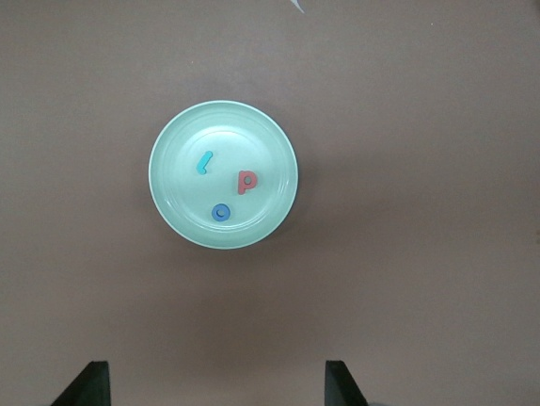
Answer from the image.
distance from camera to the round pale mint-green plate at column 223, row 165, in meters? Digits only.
0.496
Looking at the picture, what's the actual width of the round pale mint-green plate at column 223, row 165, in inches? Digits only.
7.8
